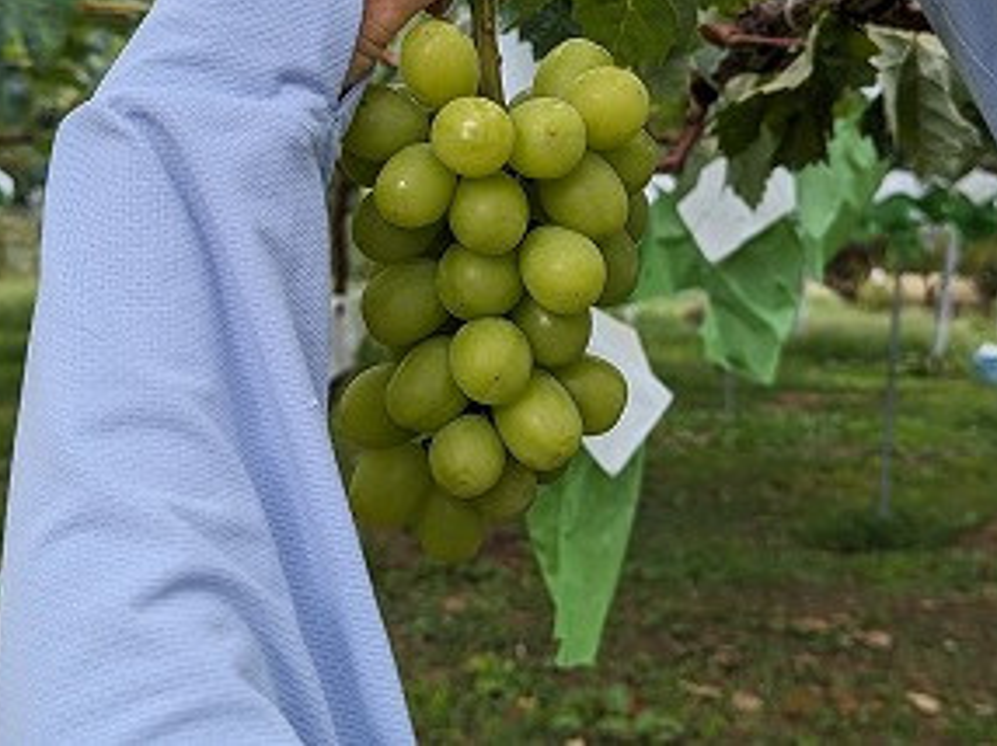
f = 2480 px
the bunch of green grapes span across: 4 inches
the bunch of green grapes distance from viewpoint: 37 inches
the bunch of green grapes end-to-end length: 8 inches
